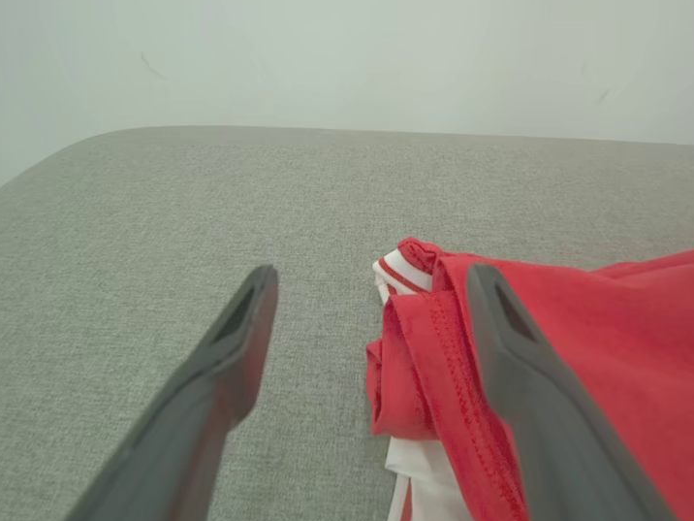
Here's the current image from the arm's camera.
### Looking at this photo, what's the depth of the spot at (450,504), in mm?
163mm

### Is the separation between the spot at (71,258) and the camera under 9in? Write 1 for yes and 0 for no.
0

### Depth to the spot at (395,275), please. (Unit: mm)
219mm

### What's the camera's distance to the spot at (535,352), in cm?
7.9cm

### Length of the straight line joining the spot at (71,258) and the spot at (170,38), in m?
0.434m

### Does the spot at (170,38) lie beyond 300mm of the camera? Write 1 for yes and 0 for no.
1

